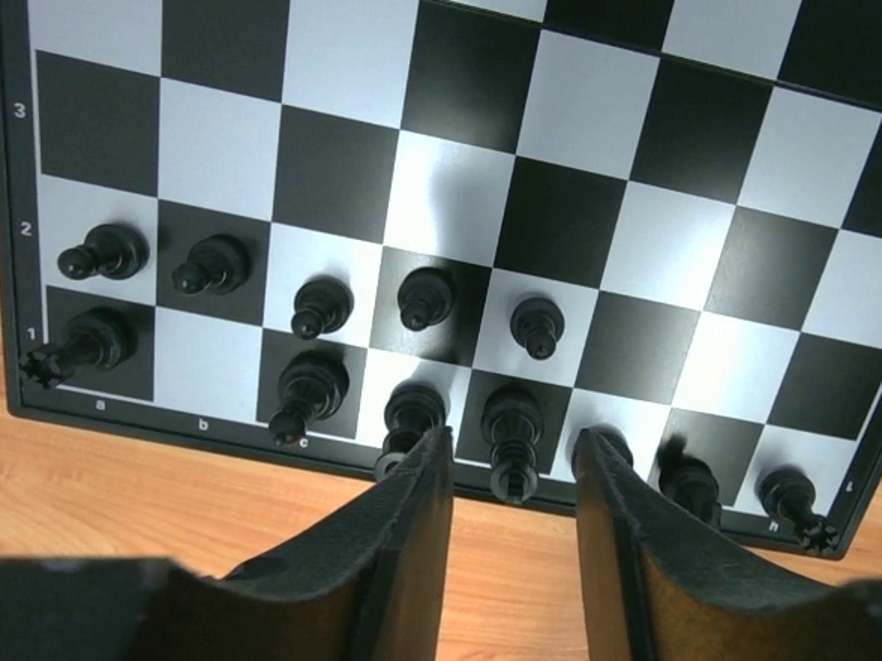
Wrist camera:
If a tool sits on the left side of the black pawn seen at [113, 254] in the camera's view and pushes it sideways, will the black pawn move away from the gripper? no
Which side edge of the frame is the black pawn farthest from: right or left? right
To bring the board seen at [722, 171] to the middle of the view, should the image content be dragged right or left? left
